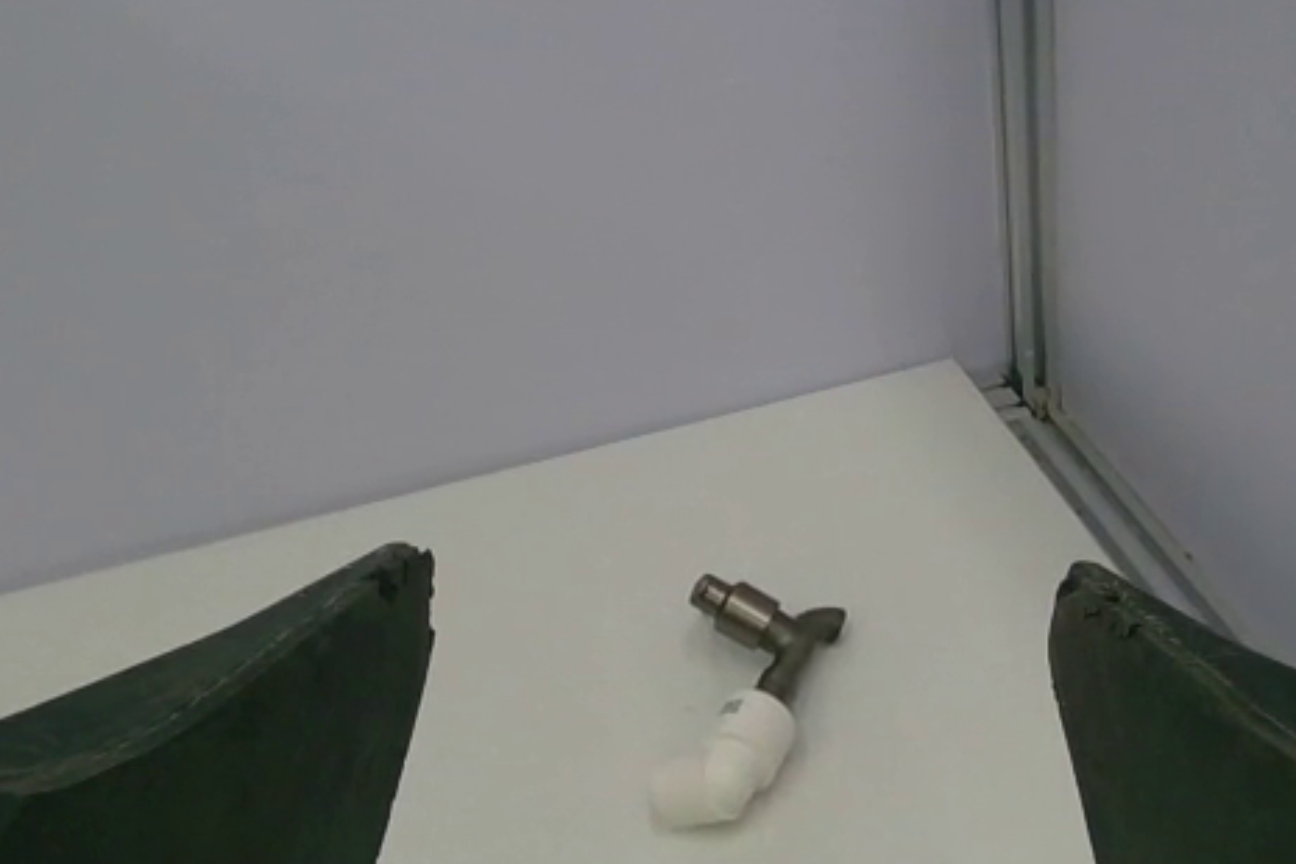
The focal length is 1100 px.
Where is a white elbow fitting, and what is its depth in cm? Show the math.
Position in the image: (709, 787)
Edge pixels: (667, 825), (785, 706)
Apparent size = √((785 − 667)² + (825 − 706)²) = 168 px
Real size ≈ 7.4 cm
Depth = focal length × real size / apparent size = 1100 × 7.4 / 168 = 48.5 cm
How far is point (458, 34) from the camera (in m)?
0.636
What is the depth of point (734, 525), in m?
0.678
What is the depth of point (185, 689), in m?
0.094
